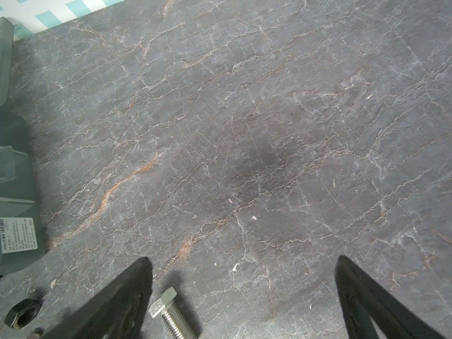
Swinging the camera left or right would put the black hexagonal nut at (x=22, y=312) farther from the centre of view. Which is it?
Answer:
right
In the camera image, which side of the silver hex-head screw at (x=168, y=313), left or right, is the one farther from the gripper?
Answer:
left
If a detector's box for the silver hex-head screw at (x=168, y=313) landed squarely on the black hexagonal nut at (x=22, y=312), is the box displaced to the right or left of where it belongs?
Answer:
left
